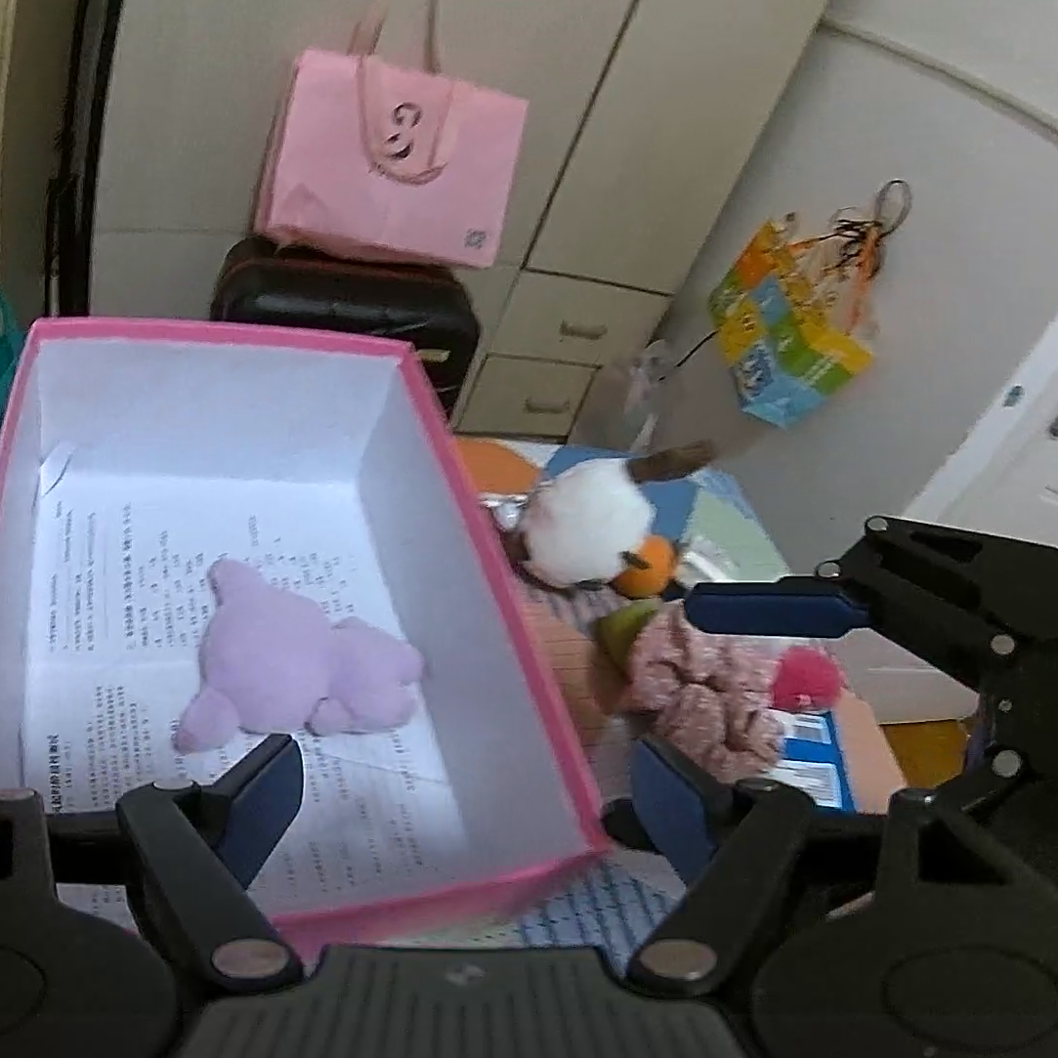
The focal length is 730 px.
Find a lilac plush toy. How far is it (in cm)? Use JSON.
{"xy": [280, 668], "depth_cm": 31.5}
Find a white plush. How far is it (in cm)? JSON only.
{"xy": [584, 519], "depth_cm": 41.6}
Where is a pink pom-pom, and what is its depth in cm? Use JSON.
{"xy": [806, 682], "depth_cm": 42.0}
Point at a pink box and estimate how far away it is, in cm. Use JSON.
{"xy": [155, 448], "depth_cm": 38.3}
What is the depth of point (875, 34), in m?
0.79
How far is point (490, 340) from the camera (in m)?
1.26
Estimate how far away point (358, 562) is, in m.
0.42
